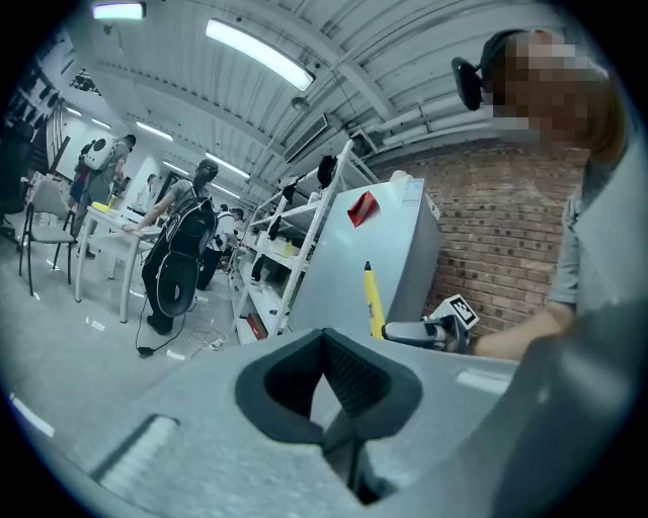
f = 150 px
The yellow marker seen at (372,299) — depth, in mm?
That's 234 mm.
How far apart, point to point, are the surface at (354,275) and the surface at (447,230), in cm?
Close to 82.2 cm.
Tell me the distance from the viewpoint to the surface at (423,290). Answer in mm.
708 mm, roughly.
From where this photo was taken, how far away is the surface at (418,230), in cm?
It's 51.9 cm away.
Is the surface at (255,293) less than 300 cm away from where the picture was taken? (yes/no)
Yes
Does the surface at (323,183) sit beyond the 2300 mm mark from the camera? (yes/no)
No
